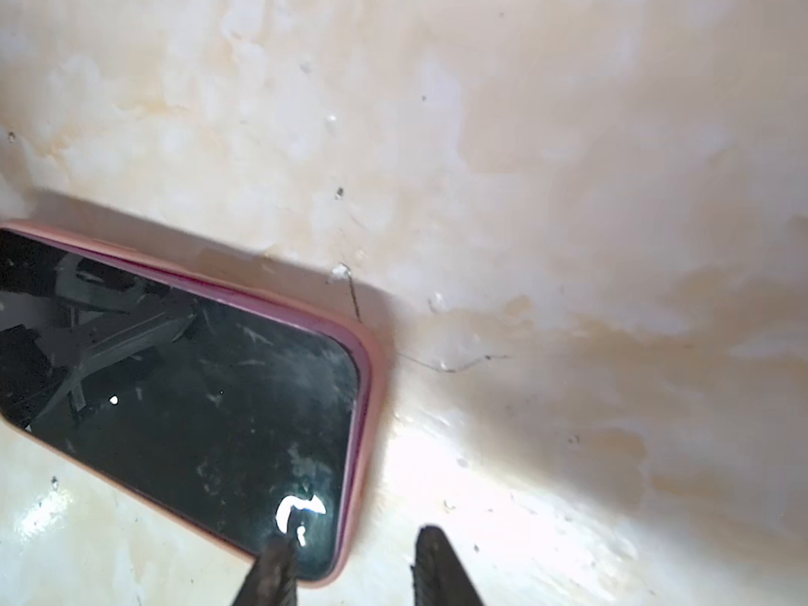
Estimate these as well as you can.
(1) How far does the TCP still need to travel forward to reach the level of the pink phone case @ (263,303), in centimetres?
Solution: I'd say 6.1 cm.
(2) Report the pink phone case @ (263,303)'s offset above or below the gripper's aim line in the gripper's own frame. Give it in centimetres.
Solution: Roughly 1.5 cm up.
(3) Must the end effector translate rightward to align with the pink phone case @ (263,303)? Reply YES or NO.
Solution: NO
